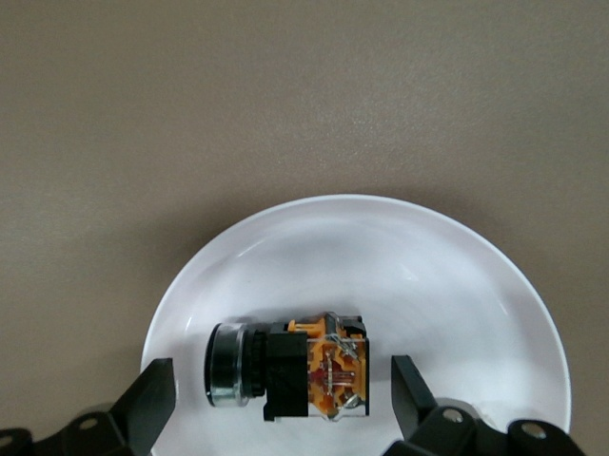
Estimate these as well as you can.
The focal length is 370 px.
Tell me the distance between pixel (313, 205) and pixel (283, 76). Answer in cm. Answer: approx 5.9cm
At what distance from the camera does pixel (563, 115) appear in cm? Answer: Somewhere near 15.6cm.
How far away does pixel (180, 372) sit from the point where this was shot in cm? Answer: About 17.3cm.
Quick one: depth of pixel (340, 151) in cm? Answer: It's 16.4cm away.
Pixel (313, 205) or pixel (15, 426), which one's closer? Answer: Pixel (313, 205).
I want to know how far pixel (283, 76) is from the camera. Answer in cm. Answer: The camera is 16.2cm from pixel (283, 76).
